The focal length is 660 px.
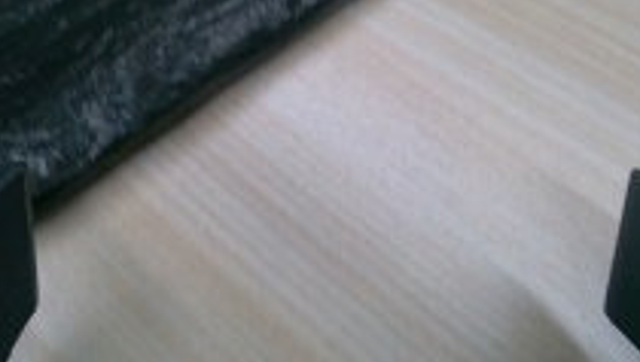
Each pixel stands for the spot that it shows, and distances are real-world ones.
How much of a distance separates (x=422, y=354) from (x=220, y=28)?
0.076 m

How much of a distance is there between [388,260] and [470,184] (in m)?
0.022

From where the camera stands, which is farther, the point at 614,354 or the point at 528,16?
the point at 528,16

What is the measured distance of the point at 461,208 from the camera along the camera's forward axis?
4.95 inches

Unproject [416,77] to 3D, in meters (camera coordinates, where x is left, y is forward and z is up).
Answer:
(-0.019, 0.138, 0.021)

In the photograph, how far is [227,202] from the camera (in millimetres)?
124

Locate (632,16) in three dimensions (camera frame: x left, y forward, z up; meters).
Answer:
(-0.066, 0.145, 0.035)

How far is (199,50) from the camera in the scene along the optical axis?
5.34 inches

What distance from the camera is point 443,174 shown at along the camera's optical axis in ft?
0.422

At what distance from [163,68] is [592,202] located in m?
0.087

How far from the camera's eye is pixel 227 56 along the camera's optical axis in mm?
136

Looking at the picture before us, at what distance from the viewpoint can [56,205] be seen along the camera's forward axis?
12.3 cm

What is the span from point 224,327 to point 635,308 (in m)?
0.062

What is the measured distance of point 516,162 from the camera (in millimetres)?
130

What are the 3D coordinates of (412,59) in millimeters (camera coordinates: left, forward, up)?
(-19, 139, 26)

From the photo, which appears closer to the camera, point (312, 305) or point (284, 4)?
point (312, 305)

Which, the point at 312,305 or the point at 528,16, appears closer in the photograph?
the point at 312,305

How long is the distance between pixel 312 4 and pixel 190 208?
5.3 cm

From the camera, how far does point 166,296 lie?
4.56 inches

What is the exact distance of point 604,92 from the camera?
0.137 metres

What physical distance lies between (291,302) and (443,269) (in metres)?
0.028
